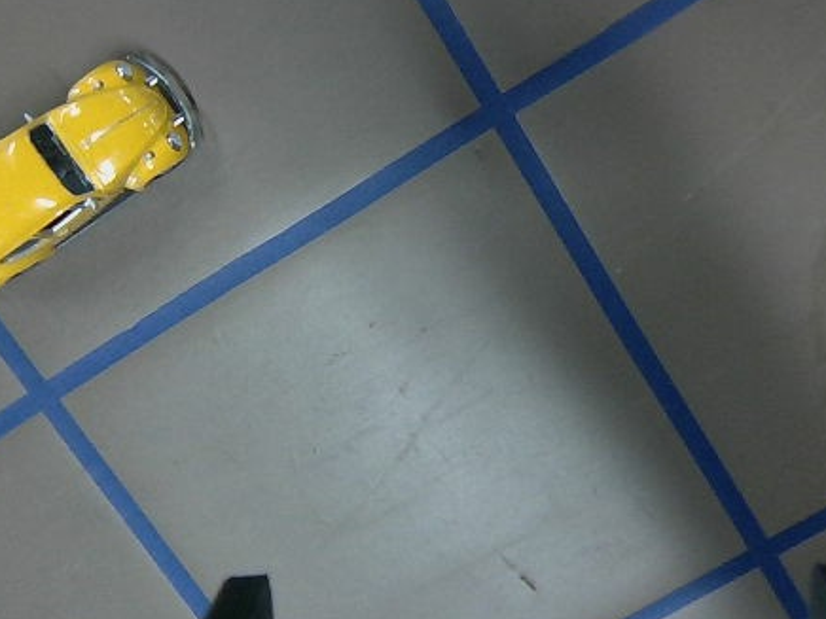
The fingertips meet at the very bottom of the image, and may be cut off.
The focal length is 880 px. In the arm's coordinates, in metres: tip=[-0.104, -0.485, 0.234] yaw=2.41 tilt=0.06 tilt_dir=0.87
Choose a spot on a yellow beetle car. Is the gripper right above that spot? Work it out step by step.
Yellow beetle car: at (2, 211)
Going straight down, the gripper lands at: (495, 319)
Gap right in the picture ≈ -0.192 m
Gap up in the picture ≈ 0.058 m
Picture right, in the arm's axes = (cos(yaw), sin(yaw)) = (cos(2.41), sin(2.41)) = (-0.744, 0.668)
Picture up, in the arm's axes = (-sin(yaw), cos(yaw)) = (-0.668, -0.744)
Move = gap right × picture right + gap up × picture up = -0.192 × (-0.744, 0.668) + 0.058 × (-0.668, -0.744) = (0.104, -0.171) m
Target = tip + move = (-0.104, -0.485) + (0.104, -0.171) = (0.000, -0.656) m
Length of the move = √(0.104² + (-0.171)²) = 0.200 m
Lined up (within 0.02 m)? 0.200 ≥ 0.02, so no
